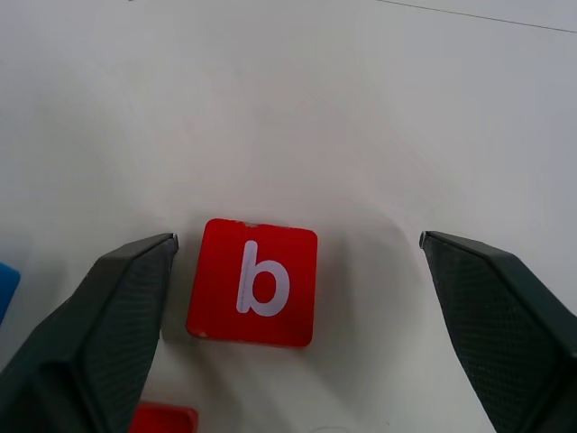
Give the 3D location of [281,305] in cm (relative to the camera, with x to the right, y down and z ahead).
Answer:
(0.0, 2.2, 9.0)

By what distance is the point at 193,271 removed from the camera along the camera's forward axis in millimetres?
102

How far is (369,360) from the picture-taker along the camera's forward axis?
0.320 ft

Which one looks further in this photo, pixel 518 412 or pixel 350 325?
pixel 350 325

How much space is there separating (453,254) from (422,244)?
1.7cm

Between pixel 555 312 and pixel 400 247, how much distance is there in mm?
53

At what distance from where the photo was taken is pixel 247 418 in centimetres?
8.9

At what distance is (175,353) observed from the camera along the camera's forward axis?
93mm

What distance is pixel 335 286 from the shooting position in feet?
0.346

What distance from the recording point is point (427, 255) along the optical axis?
0.095m

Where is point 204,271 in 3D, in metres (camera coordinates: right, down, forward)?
(-0.020, 0.014, 0.091)

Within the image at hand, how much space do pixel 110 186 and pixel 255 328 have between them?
6.3 centimetres

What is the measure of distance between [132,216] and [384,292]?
79 millimetres

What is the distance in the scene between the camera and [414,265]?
111 mm

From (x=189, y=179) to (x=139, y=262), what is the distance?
0.046 meters

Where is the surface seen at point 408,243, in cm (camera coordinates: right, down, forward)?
(4.0, 0.8, 11.3)

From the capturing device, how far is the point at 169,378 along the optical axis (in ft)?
0.295

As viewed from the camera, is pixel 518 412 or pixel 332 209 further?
pixel 332 209

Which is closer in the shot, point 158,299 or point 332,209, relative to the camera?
point 158,299

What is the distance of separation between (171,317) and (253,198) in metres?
0.043

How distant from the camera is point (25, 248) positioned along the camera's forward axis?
9.8 cm
